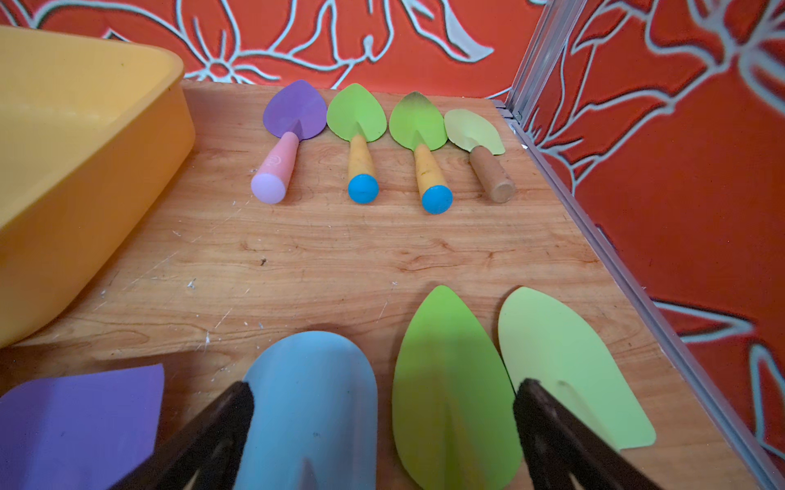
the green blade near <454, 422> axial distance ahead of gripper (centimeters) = 3.2
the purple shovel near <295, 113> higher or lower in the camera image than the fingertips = higher
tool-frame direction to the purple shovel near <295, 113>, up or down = up
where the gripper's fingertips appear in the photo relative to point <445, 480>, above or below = above
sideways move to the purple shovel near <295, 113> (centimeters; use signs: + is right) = -10.9
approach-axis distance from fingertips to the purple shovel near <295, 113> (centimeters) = 29.4
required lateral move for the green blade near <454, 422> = right
